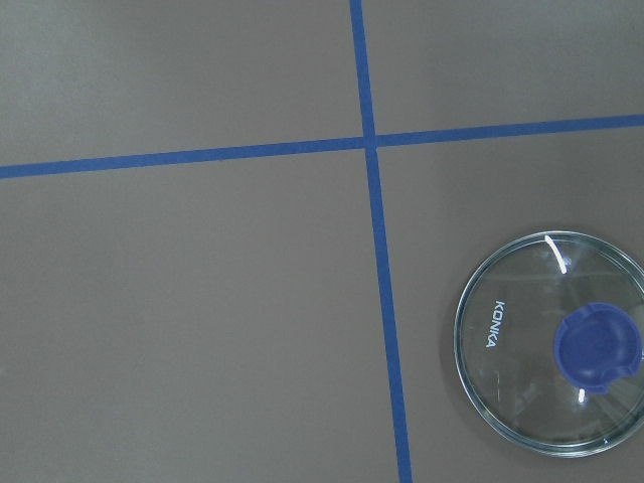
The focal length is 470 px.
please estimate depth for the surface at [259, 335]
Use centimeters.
Close to 37.3 centimeters.
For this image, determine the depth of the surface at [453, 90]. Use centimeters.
About 39.4 centimeters.
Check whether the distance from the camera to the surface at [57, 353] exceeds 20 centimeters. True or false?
True.
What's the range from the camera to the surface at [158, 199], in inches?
15.0 inches or so.
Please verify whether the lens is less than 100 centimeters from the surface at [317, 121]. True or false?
True.
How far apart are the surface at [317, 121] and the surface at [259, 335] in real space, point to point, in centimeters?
Roughly 18.2 centimeters in a straight line.
